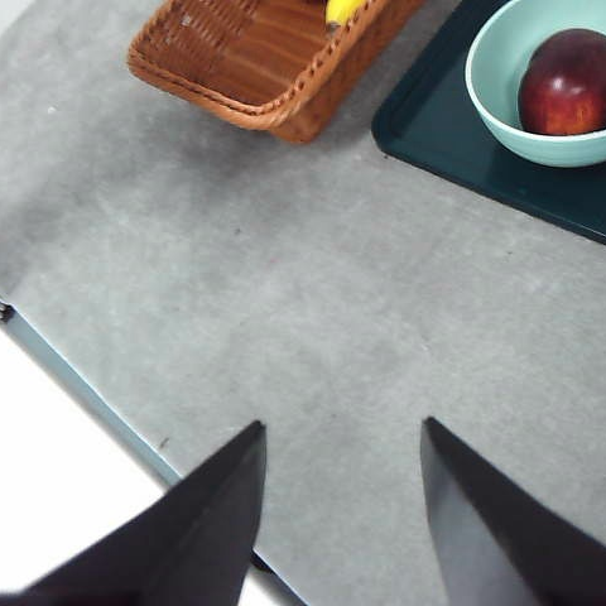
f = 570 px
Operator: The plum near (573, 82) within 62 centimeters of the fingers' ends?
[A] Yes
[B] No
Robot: A
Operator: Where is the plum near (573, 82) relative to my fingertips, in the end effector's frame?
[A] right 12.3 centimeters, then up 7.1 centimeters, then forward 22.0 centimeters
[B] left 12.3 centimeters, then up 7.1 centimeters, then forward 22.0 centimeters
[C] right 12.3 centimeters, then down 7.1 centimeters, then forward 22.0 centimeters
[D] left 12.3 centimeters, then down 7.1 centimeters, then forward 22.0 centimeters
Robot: A
